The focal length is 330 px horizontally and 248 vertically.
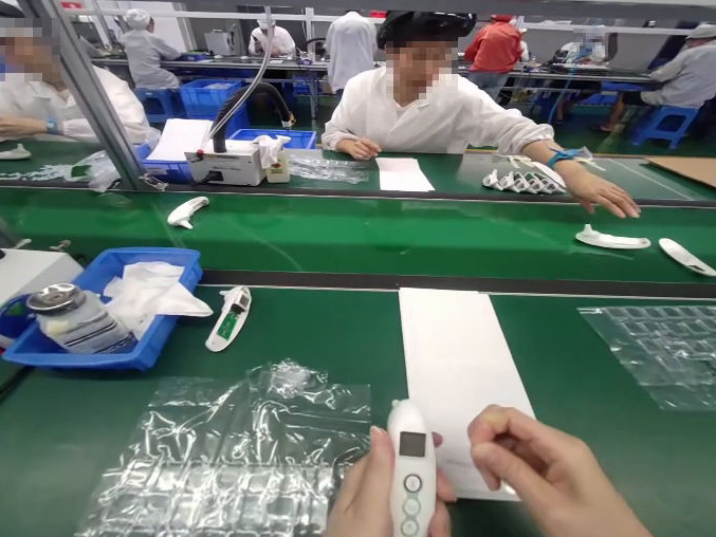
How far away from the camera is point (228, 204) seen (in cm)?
85.0

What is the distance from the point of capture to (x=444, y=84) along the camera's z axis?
0.82 meters

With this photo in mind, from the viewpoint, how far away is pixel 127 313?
442 millimetres

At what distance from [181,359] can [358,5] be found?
3.41 metres

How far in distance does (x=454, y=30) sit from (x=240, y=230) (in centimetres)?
82.3

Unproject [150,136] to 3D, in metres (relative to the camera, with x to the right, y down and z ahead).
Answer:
(-0.581, -0.490, 0.837)

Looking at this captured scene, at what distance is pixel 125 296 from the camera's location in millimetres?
458

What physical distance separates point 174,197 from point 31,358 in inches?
21.77

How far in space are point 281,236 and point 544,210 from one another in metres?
0.72

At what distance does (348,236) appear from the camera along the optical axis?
103.2 cm

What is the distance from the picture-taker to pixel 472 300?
0.51m

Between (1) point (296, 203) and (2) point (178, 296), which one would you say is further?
(1) point (296, 203)

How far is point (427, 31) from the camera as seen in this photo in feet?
1.92

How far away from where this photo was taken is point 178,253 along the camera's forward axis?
48.7cm

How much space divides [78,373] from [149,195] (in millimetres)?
582

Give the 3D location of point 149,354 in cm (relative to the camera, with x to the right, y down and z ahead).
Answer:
(-23.6, 12.5, 39.5)

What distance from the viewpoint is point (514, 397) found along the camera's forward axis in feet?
1.33

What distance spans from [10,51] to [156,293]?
0.98m

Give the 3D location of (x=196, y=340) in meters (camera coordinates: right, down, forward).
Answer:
(-0.200, 0.114, 0.431)
